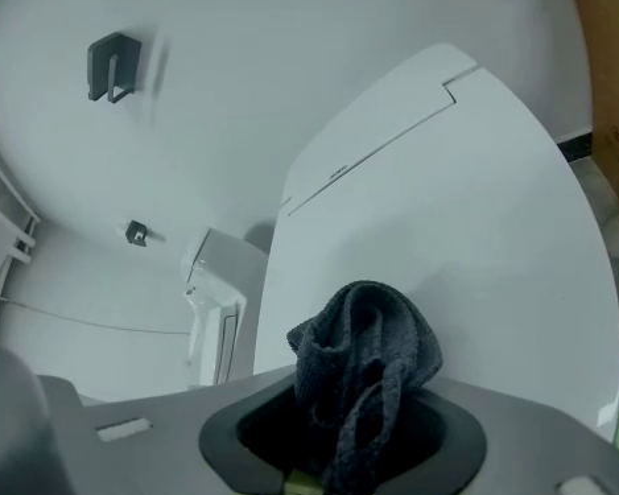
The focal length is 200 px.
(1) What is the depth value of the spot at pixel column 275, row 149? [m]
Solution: 0.586 m
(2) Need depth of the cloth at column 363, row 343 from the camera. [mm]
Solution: 79 mm
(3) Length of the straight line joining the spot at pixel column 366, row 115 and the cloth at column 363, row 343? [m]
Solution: 0.316 m
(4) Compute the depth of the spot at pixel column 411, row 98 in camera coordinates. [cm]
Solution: 19.7 cm
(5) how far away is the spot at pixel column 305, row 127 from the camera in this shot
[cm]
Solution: 50.2 cm
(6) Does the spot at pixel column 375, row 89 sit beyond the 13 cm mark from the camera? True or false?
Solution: true
